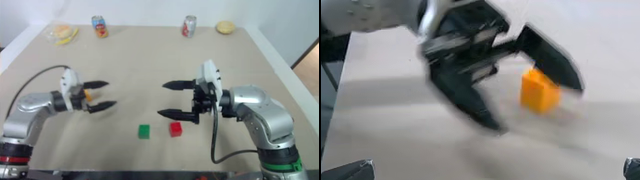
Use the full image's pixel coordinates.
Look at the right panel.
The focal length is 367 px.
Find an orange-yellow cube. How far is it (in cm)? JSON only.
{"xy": [539, 90], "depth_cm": 36.9}
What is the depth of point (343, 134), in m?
0.363
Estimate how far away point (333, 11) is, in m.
0.312
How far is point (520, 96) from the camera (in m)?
0.392
